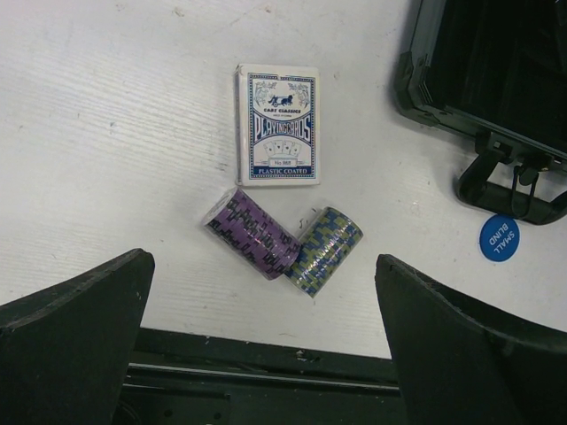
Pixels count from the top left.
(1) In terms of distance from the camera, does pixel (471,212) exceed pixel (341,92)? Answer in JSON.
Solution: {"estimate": true}
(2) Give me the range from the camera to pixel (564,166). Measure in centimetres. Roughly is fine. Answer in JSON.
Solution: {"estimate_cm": 36}
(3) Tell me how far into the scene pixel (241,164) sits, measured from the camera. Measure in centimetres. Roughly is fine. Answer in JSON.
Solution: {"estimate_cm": 30}
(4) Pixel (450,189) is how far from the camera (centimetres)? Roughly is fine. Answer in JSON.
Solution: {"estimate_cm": 38}
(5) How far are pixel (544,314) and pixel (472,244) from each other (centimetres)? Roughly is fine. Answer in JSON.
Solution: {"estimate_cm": 13}
